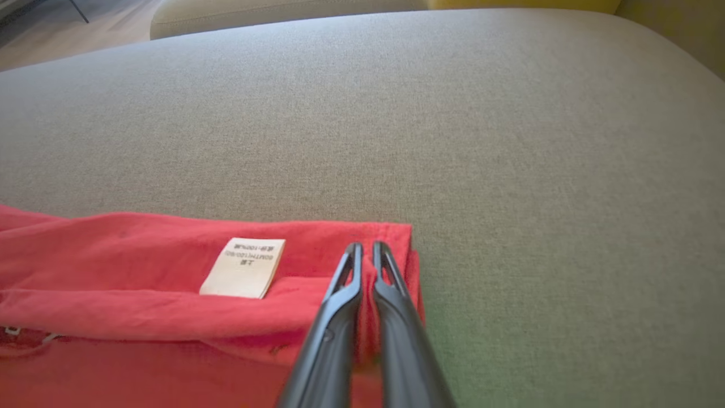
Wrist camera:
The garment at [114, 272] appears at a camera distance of 16 centimeters.
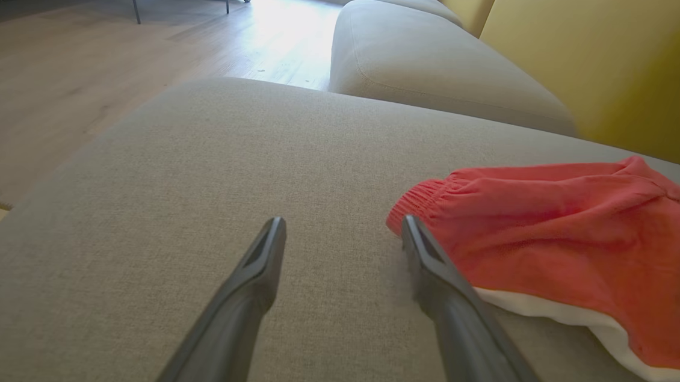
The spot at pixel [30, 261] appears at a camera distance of 17 centimeters.
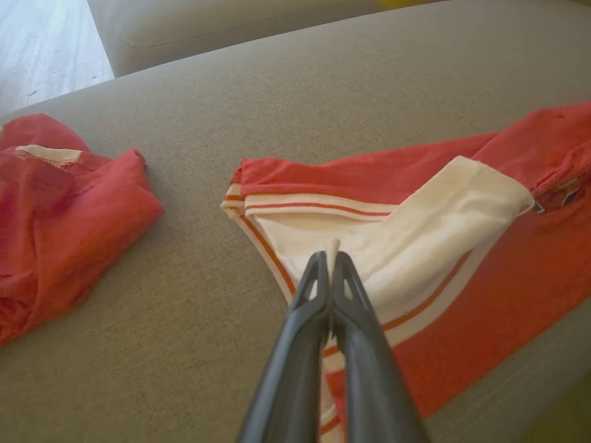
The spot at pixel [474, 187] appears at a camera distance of 15 centimeters.
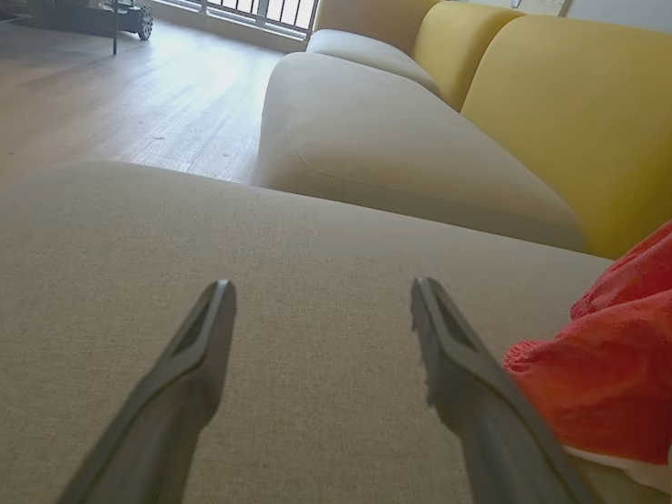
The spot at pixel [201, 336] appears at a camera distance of 9 centimeters.
